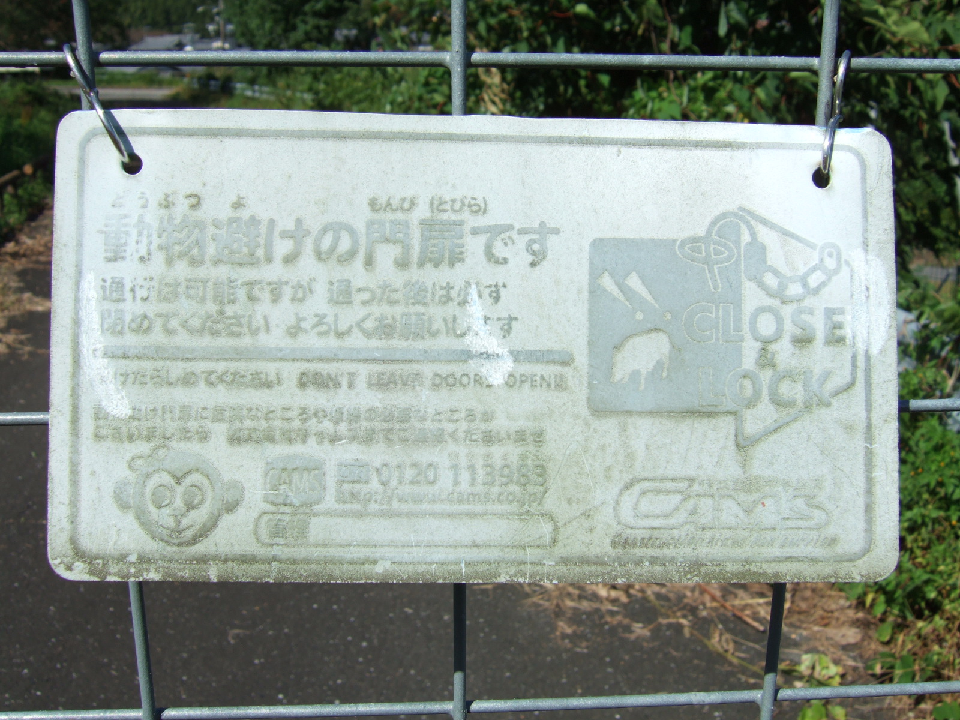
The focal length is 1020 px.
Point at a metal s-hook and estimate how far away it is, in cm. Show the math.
Pixel: (833, 123)
Endpoints: (821, 186), (847, 50)
Span in the image = √((847 − 821)² + (186 − 50)²) = 138 px
True span ≈ 4.5 cm
Distance from the camera = focal length × true span / span in the image = 1020 × 4.5 / 138 = 33.3 cm
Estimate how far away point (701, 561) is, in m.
0.338
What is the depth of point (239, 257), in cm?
33.2
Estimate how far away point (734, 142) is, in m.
0.335
